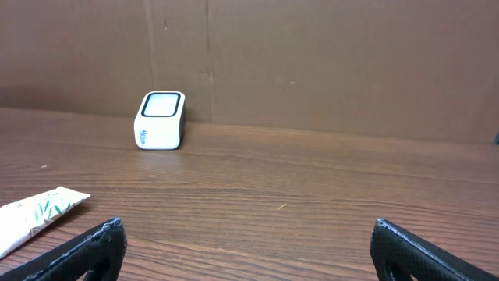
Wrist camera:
Relative to the end effector, the green packet falls on the left.
Along where the gripper points, the separation between its tips and the green packet is 6 in.
